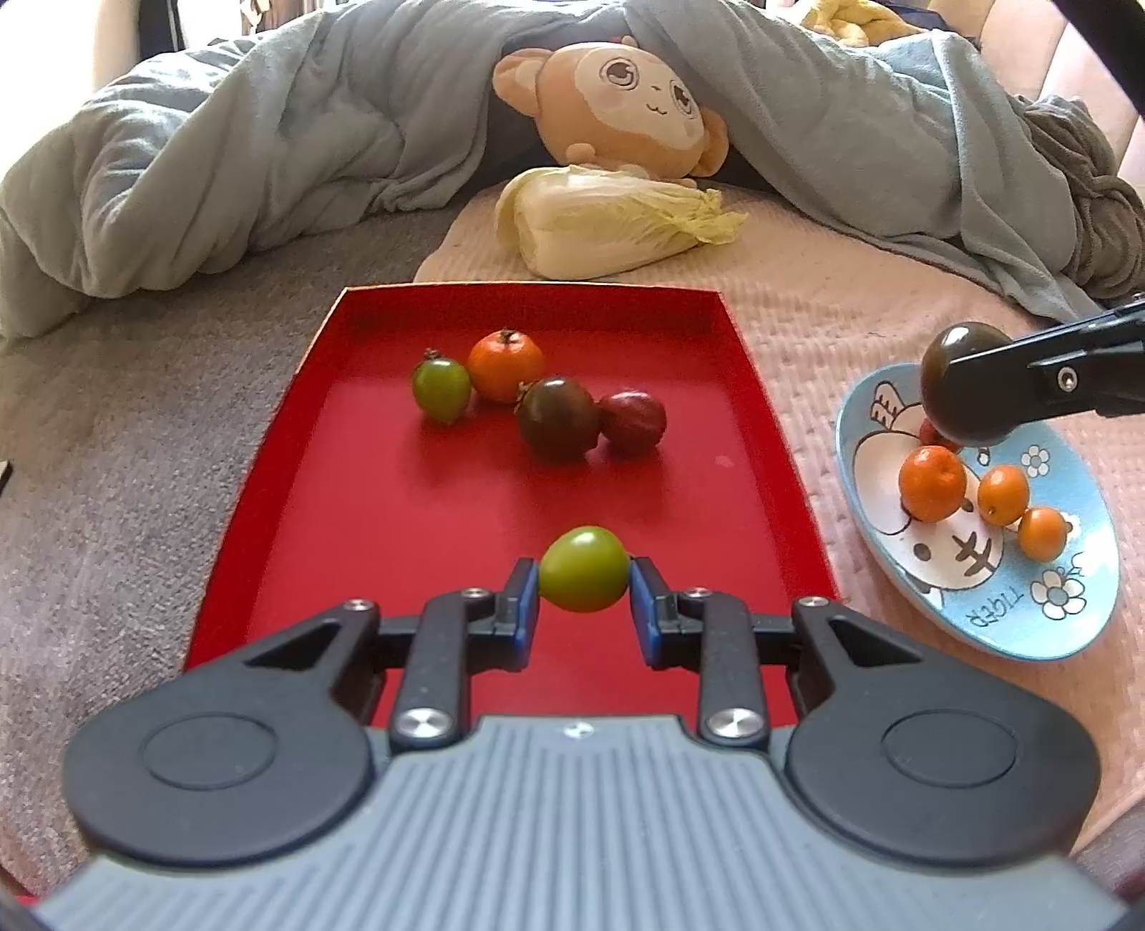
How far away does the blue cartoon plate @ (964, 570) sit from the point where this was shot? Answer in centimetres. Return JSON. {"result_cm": 21.2}
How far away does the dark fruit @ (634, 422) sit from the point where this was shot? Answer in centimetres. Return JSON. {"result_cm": 24.5}
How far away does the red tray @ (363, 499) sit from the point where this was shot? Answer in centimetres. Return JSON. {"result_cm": 23.6}
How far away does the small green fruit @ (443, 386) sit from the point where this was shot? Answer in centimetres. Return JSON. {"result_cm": 25.8}
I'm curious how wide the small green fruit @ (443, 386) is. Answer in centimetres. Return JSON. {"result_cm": 3.3}
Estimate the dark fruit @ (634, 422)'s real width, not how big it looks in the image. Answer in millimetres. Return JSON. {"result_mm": 31}
